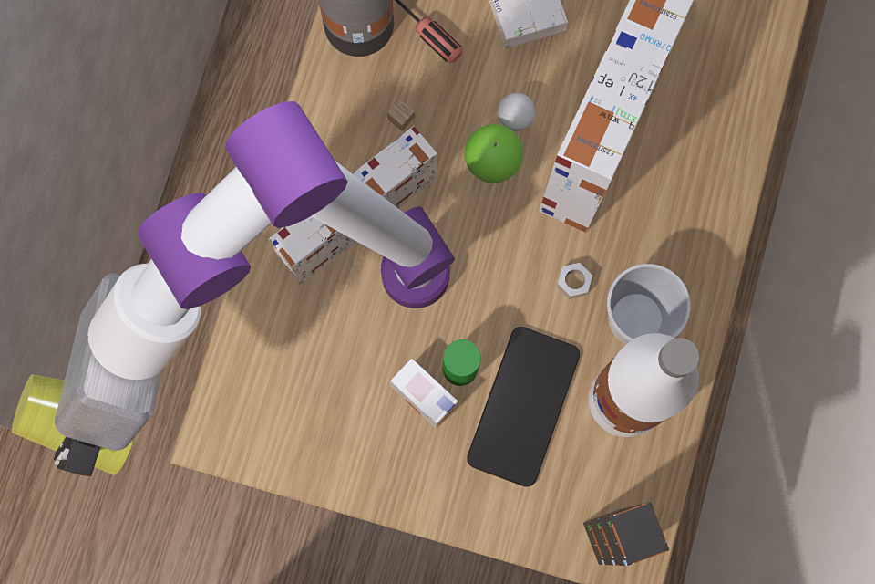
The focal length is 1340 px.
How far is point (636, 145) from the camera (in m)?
1.423
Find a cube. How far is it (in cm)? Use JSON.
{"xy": [401, 115], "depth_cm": 140.5}
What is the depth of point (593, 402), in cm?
133.2
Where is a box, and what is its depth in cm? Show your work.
Location: (424, 392)
Edges: (400, 371), (448, 415)
Size in the image = √((448 − 400)² + (415 − 371)²) = 65 px
True size ≈ 6.5 cm
Depth = focal length × true size / size in the image = 1340 × 6.5 / 65 = 134.0 cm
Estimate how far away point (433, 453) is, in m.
1.357
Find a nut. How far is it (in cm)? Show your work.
Location: (579, 271)
Edges: (569, 299), (579, 263)
Size in the image = √((579 − 569)² + (299 − 263)²) = 37 px
True size ≈ 3.9 cm
Depth = focal length × true size / size in the image = 1340 × 3.9 / 37 = 141.2 cm
